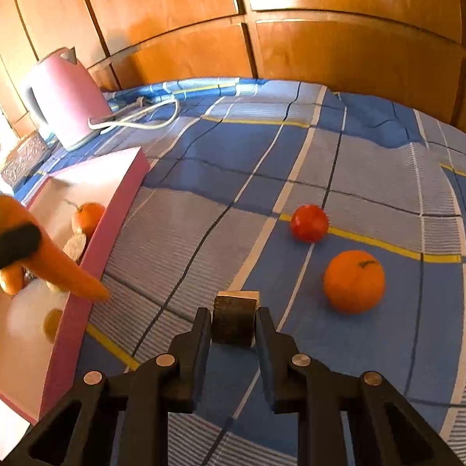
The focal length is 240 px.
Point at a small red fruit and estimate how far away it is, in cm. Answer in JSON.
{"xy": [310, 221], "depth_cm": 16.6}
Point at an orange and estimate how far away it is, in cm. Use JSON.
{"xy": [353, 276], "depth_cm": 12.3}
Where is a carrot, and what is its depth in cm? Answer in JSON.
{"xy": [64, 271], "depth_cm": 12.3}
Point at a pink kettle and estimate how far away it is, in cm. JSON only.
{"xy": [62, 96], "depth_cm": 32.6}
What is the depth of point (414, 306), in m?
0.129
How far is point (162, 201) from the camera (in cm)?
23.3
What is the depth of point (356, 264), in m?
0.125
